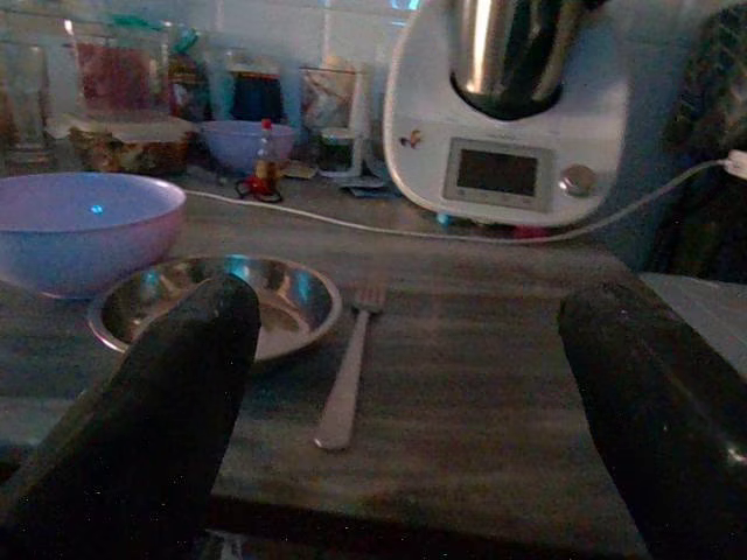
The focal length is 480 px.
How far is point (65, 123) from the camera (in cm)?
57.1
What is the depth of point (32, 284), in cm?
29.9
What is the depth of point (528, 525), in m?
0.187
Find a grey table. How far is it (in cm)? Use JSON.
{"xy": [490, 408], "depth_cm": 24.5}
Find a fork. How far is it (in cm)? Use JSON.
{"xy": [347, 379], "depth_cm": 25.5}
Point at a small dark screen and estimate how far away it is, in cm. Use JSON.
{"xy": [495, 173], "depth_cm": 54.5}
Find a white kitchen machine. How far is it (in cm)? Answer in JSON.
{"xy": [525, 130], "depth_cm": 56.0}
